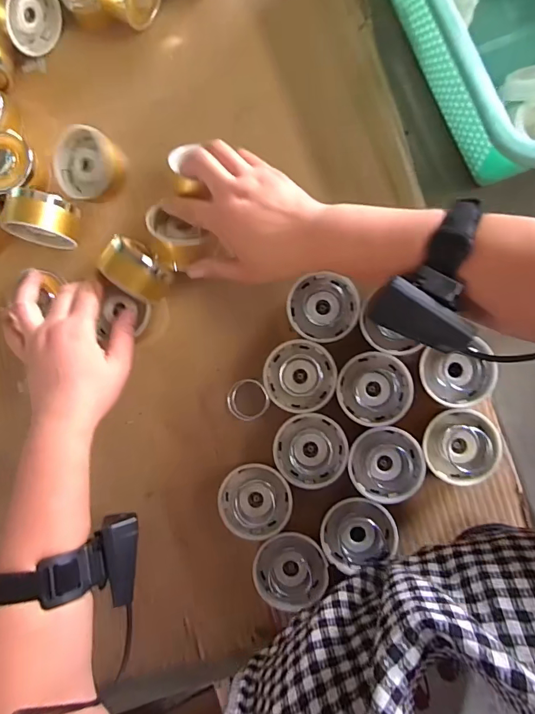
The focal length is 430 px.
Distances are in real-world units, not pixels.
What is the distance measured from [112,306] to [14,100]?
10.43 inches

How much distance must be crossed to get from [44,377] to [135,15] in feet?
1.244

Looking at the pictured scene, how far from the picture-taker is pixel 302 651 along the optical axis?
0.265 metres

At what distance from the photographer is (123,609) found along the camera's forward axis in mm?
377

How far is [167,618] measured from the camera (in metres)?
0.419

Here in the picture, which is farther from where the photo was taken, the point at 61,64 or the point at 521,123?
the point at 61,64

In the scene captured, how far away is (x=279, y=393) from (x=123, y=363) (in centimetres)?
14.6

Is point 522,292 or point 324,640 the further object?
point 522,292

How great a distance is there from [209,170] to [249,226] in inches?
2.38

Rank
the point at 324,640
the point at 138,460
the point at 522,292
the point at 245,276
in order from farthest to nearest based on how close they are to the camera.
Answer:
the point at 138,460
the point at 245,276
the point at 522,292
the point at 324,640

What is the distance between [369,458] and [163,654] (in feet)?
0.891

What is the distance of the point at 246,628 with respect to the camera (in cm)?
42.1

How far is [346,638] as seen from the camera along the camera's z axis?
266mm

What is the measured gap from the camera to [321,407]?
1.319 feet

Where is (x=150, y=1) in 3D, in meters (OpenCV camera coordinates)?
(-0.122, -0.368, 0.448)

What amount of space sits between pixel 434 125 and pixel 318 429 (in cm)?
33.3

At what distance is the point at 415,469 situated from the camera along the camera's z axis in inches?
15.61

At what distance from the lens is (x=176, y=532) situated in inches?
16.98

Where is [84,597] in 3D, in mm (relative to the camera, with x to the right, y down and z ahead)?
(-146, 192, 344)

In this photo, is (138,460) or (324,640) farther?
(138,460)

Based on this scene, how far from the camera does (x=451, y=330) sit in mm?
307

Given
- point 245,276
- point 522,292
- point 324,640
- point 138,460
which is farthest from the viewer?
point 138,460

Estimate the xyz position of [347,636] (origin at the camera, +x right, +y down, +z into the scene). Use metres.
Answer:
(0.050, 0.174, 0.268)
